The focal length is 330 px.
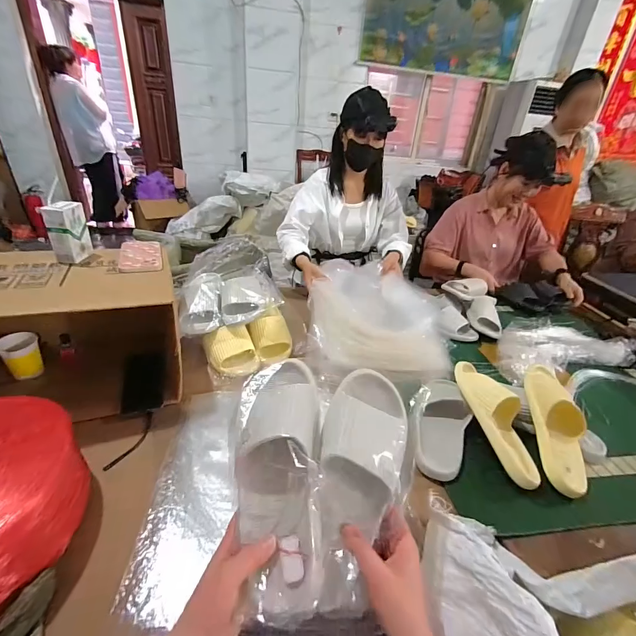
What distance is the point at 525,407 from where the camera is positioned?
0.720m

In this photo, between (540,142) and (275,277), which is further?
(275,277)

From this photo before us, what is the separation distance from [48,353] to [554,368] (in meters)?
1.332

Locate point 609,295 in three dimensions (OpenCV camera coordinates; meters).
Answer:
(1.196, -0.092, 1.358)

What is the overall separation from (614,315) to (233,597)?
1685 millimetres

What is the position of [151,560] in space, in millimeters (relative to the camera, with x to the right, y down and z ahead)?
(-229, 334, 456)

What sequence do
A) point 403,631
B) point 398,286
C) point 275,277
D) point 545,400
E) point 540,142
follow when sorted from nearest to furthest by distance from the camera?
point 403,631, point 545,400, point 398,286, point 540,142, point 275,277

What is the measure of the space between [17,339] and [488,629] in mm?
952

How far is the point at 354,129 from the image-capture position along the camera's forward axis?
1245 millimetres

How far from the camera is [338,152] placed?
4.191 feet

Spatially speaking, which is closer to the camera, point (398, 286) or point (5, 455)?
point (5, 455)

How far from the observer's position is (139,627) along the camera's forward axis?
39.9 centimetres

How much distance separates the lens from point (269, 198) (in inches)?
104.05

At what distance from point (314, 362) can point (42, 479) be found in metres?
0.563

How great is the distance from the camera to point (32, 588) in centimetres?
40.3

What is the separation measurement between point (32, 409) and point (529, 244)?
2.017 m

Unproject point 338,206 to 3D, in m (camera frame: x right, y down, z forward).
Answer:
(0.084, -0.452, 1.345)

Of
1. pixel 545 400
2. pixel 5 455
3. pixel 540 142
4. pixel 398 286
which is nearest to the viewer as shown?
pixel 5 455

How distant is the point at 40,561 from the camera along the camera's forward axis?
419mm

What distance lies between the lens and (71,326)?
75.2 cm

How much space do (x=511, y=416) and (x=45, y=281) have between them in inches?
37.79

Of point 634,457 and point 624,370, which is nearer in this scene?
point 634,457

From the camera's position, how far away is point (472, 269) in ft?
4.970
